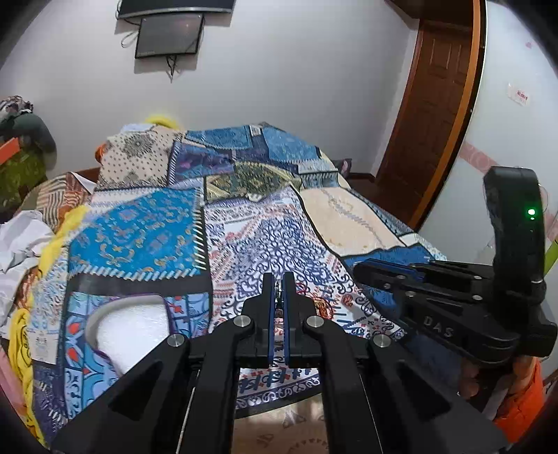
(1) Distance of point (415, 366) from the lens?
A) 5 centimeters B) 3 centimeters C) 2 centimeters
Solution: A)
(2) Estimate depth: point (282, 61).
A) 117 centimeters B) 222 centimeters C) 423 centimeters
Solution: A)
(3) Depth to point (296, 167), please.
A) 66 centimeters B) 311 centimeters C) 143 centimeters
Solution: A)
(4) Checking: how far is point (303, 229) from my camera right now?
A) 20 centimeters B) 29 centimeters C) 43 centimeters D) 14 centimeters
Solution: B)
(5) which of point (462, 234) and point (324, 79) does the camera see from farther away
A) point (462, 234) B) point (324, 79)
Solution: B)
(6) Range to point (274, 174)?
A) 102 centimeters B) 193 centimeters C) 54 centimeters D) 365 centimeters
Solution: C)
